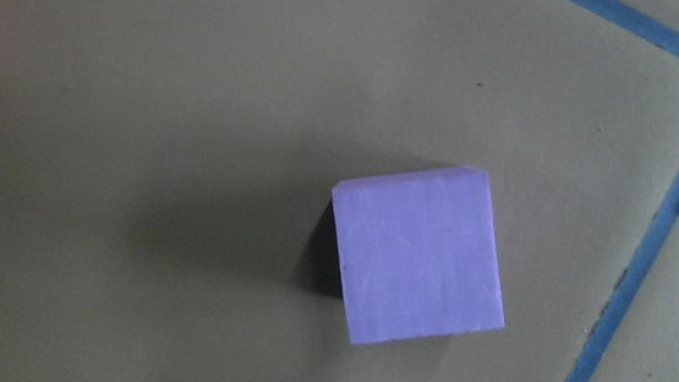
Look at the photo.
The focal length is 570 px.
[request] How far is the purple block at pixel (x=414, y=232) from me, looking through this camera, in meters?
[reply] 0.213 meters, roughly.
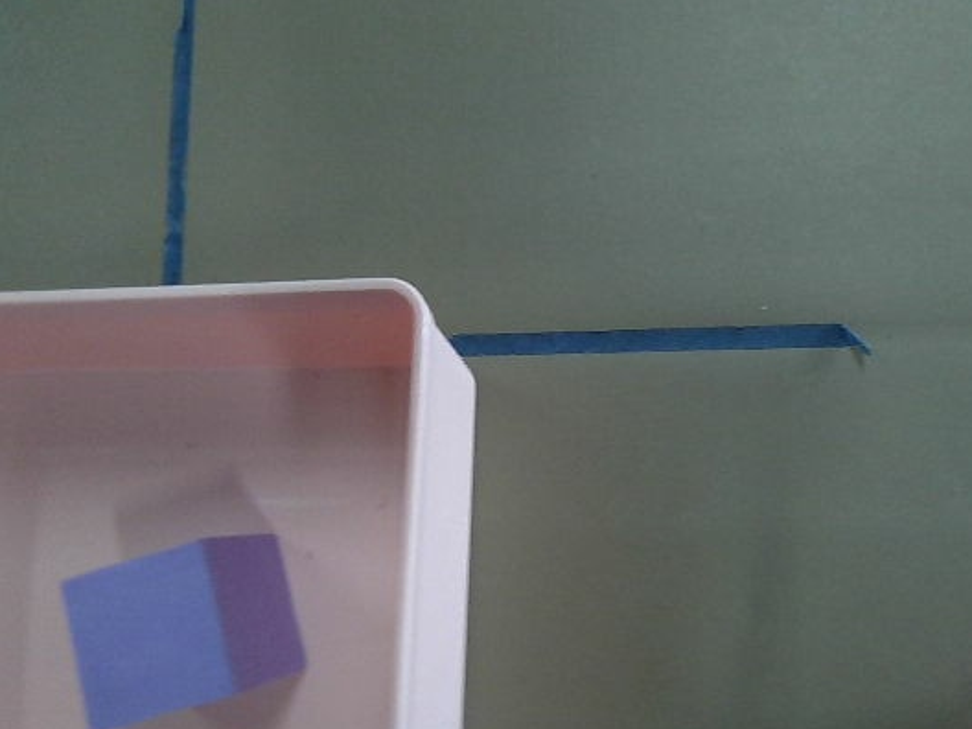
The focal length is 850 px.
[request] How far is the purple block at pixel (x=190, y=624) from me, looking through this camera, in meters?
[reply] 0.319 meters, roughly.
